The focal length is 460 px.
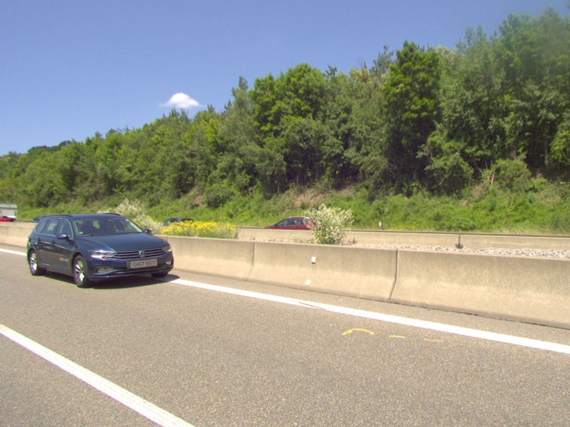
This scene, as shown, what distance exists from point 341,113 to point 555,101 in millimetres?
19805

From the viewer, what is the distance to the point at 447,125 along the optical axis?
37399 mm

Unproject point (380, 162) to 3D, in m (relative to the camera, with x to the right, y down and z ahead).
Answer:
(8.55, -4.44, 40.52)

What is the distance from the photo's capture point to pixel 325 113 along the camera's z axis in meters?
49.9

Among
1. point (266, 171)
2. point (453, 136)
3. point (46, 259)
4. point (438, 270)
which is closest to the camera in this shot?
point (438, 270)

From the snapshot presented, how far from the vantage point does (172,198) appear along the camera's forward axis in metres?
67.6

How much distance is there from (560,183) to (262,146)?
33.3 m

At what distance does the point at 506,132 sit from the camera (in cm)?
3563

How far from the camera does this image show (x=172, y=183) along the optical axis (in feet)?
227

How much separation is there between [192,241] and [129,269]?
1.77 metres

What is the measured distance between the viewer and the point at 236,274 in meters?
9.95

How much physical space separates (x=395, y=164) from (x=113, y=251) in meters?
35.1

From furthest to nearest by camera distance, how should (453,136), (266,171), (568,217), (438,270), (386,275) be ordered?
(266,171) → (453,136) → (568,217) → (386,275) → (438,270)

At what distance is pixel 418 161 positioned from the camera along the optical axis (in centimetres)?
4121

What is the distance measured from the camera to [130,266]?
32.9 ft

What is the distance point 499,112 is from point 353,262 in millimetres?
33409

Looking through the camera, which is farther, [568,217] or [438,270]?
[568,217]

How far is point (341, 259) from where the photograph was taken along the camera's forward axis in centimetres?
806

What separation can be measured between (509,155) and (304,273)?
3339cm

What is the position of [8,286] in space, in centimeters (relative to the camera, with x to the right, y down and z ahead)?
(-562, 144, 1003)

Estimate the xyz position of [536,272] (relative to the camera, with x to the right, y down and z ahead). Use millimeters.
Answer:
(3239, 741, 5694)

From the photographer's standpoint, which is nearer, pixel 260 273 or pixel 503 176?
pixel 260 273

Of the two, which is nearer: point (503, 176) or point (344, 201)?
point (503, 176)
